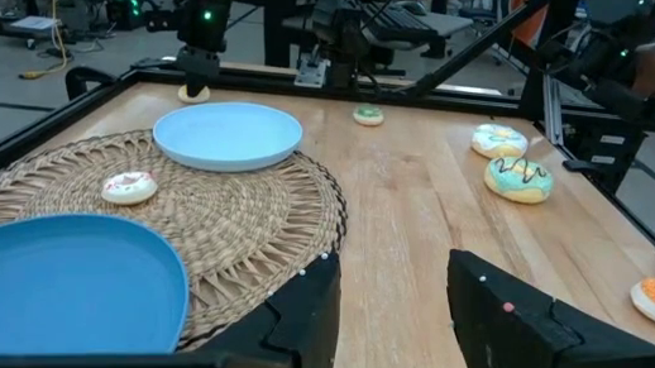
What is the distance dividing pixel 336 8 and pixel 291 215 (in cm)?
40.6

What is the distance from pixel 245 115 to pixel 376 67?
16.03 inches

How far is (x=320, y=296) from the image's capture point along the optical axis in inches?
3.03

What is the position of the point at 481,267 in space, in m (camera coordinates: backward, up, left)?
(-0.090, -0.019, -0.035)

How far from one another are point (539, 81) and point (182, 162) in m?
0.612

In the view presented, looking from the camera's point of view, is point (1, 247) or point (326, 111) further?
point (326, 111)

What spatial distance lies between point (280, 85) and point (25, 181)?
1.372 feet

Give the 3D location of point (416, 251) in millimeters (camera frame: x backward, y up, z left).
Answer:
(-390, -65, -86)

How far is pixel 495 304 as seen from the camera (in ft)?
0.245

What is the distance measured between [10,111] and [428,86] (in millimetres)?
2644

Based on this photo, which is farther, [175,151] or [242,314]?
[175,151]

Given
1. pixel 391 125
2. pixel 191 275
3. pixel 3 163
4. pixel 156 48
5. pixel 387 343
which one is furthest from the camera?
pixel 156 48

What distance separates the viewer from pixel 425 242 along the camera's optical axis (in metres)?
0.403

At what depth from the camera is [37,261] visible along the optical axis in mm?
312

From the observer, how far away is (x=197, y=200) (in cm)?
43.0

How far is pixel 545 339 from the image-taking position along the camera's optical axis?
5.9 cm

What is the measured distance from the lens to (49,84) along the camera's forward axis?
2.888m

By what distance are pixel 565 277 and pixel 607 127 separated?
508mm

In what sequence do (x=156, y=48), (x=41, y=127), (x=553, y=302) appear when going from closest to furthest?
1. (x=553, y=302)
2. (x=41, y=127)
3. (x=156, y=48)

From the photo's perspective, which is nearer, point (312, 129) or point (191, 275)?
point (191, 275)

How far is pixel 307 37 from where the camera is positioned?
3.410 feet

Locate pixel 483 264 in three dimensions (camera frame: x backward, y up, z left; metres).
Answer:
(-0.092, -0.019, -0.036)

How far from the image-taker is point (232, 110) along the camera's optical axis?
0.609 metres
